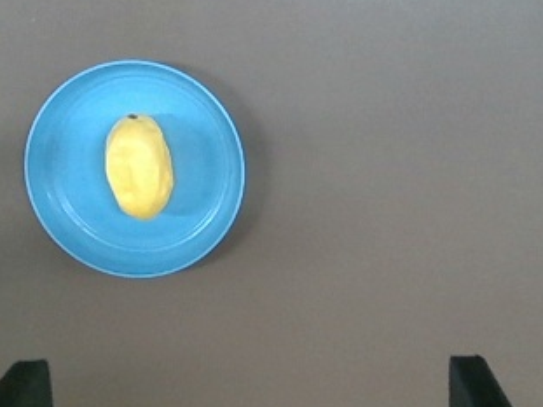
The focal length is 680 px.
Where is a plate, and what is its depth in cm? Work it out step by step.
Pixel: (79, 215)
Edge pixels: (25, 168), (243, 168)
Size in the image = 243 - 25 = 218 px
True size: about 19.6 cm
Distance from the camera = focal length * true size / size in the image = 680 * 19.6 / 218 = 61.1 cm
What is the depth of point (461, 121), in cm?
61.1
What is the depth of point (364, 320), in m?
0.639
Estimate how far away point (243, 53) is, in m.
0.606
